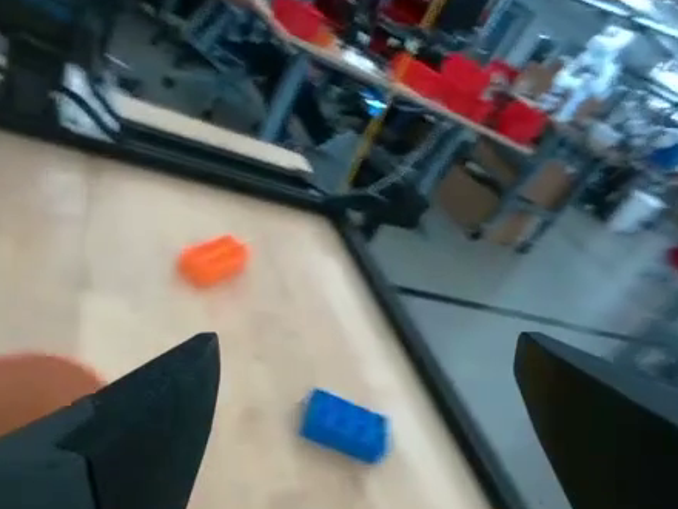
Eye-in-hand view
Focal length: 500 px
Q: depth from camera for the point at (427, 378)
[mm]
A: 470
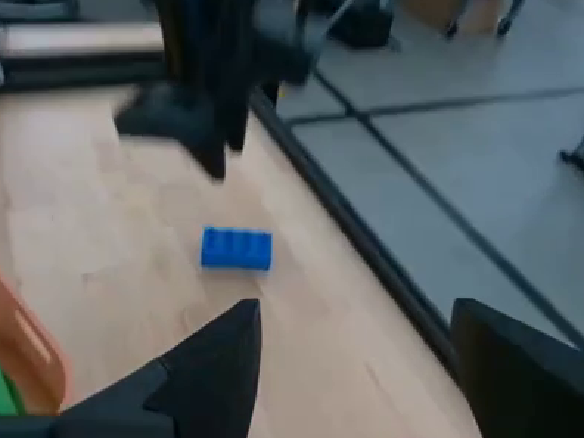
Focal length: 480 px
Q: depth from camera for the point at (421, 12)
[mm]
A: 3439
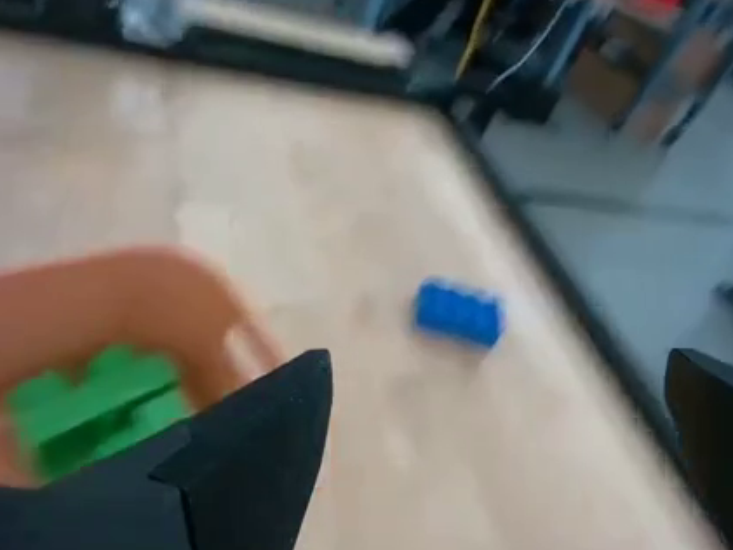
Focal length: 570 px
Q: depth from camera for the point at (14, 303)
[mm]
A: 251
